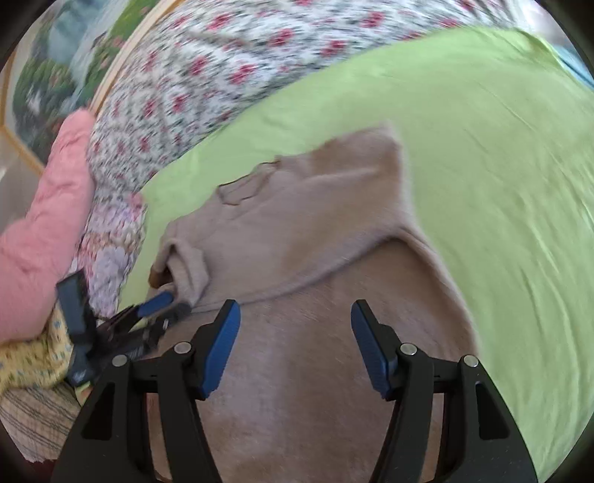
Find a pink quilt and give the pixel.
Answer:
(41, 223)

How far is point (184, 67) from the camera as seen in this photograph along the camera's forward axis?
0.327 m

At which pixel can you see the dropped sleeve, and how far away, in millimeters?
(189, 268), 265 millimeters

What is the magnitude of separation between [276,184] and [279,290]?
0.169m

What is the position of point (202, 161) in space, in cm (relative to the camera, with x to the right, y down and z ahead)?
(-22.9, -21.0, 50.5)

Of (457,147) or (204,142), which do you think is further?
(204,142)

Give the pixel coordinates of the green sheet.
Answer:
(501, 167)

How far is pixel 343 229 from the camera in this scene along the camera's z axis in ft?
0.689

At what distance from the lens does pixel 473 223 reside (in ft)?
0.487

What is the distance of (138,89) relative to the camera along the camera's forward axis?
0.351m

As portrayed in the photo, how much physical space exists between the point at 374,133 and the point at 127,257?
28.75 inches

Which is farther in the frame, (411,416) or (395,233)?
(395,233)

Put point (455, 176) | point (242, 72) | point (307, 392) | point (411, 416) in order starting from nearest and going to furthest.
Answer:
point (411, 416) → point (307, 392) → point (455, 176) → point (242, 72)

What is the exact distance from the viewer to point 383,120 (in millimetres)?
273

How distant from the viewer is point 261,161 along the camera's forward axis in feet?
1.331

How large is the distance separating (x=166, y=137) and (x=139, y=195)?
24.0cm

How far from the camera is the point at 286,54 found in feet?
1.057

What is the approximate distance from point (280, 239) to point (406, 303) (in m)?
0.156

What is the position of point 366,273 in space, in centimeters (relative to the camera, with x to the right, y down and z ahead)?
(5.8, 2.2, 18.0)

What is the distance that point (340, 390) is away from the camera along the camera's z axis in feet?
0.470
